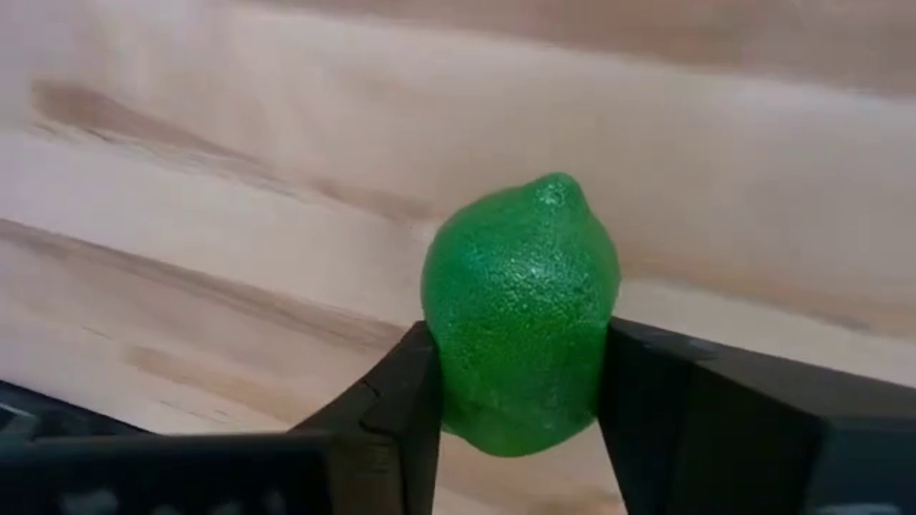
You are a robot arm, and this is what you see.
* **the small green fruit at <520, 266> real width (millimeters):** 36
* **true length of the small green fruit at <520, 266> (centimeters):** 5.2
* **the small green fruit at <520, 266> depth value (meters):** 0.084
